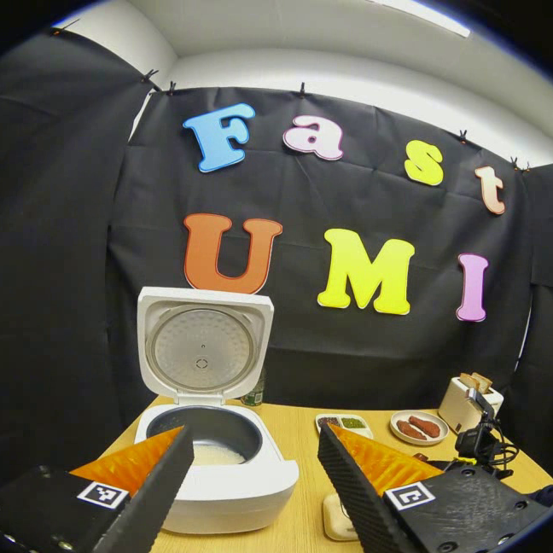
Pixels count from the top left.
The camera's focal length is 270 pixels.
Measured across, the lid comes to 22.1cm.
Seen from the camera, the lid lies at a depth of 43.3cm.
